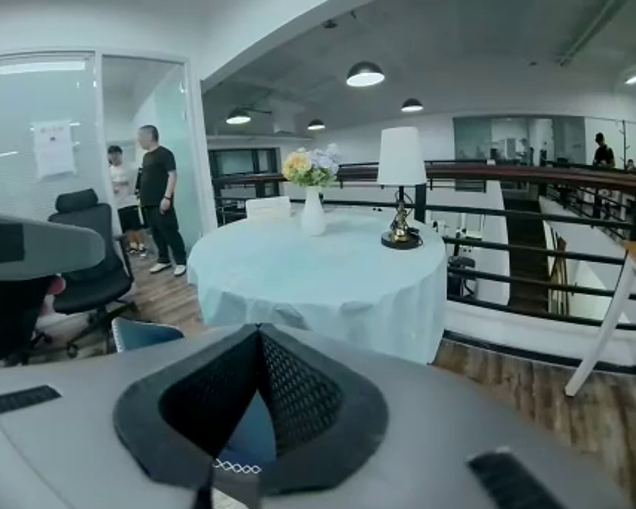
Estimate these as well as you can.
Pixel (407, 95) — depth? I need it in meters. Format: JSON -> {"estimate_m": 4.53}
Tell me how much more distant pixel (271, 55) is than pixel (203, 122). I need it in meters. Format: JSON -> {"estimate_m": 1.24}
the depth at pixel (273, 165)? I need it in meters. Format: JSON -> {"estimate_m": 6.04}
From this vantage point, how far off is pixel (69, 305)? I need it in meters. Format: JSON -> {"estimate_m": 0.81}
distance camera pixel (191, 316)
I need it in meters. Format: JSON -> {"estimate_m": 1.57}
the camera and pixel (435, 185) less than 4 meters apart? Format: JSON -> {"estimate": false}
